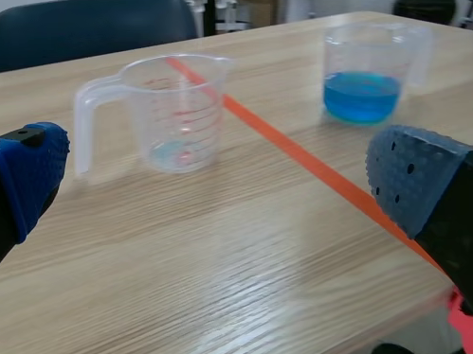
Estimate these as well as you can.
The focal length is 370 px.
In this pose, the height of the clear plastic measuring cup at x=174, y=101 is 9 centimeters.
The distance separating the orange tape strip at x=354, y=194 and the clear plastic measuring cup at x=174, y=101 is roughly 16 centimeters.
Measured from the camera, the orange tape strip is 30 centimeters away.
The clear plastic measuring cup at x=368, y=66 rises 9 centimeters from the tabletop.
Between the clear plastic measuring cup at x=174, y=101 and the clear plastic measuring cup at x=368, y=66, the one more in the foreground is the clear plastic measuring cup at x=174, y=101.
